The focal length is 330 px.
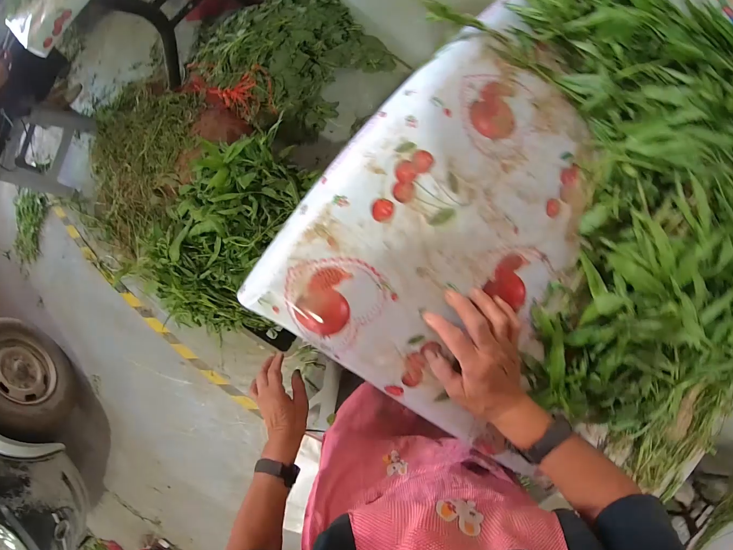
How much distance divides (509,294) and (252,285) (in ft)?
0.98

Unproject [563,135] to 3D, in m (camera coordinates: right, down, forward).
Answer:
(0.248, -0.179, 0.341)

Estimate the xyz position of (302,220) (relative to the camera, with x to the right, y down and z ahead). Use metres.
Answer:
(-0.069, -0.059, 0.355)

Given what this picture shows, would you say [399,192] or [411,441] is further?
[411,441]

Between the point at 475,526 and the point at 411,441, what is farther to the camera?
the point at 411,441

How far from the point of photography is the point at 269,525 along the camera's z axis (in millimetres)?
326

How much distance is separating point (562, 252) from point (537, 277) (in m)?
0.05

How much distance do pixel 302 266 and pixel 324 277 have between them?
2.7 cm

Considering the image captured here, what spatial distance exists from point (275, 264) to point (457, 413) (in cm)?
28.8

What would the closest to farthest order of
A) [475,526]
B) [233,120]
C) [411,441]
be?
1. [475,526]
2. [411,441]
3. [233,120]

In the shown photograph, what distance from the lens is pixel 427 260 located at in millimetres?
357

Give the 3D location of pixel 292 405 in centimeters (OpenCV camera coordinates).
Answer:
(-11.0, 19.3, 46.0)

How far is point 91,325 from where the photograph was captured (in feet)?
3.50

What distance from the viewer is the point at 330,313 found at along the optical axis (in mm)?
360

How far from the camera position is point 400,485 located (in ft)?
1.37

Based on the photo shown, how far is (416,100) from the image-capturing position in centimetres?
33.5

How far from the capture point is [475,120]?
0.33m

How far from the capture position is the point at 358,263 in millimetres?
353

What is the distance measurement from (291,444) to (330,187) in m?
0.35

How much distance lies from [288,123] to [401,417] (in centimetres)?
91.3

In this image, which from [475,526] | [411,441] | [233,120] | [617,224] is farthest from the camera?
[233,120]

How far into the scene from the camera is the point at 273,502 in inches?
13.81
